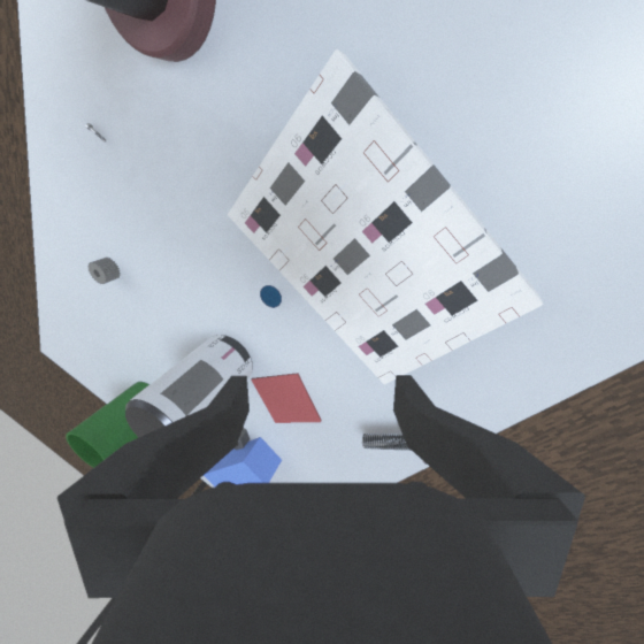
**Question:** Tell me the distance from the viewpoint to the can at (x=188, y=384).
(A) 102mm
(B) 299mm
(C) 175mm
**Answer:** B

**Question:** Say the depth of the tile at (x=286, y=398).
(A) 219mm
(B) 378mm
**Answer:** B

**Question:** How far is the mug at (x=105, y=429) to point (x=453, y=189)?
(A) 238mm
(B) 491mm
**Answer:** B

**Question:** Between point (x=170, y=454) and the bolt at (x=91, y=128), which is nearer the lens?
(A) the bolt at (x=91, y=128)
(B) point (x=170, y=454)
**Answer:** B

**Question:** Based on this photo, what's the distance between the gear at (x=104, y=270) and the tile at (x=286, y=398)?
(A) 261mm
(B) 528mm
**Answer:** A

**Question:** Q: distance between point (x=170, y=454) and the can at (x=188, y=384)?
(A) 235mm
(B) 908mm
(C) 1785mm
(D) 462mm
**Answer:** A

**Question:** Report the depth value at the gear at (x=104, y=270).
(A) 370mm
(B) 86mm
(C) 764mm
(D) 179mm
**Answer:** A

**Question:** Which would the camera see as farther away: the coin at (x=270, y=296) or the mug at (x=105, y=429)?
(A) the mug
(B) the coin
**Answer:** A

